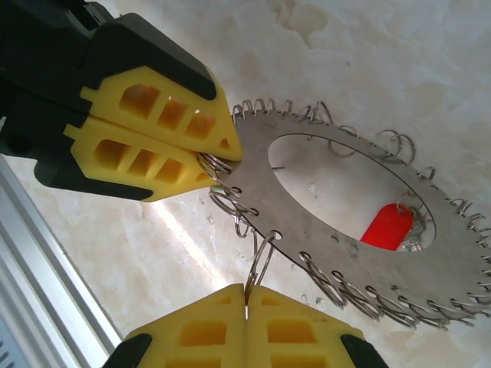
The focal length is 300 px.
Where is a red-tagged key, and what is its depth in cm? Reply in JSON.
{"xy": [391, 225], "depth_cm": 18.7}
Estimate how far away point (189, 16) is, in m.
0.250
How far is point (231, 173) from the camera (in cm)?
11.9
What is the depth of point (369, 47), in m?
0.214
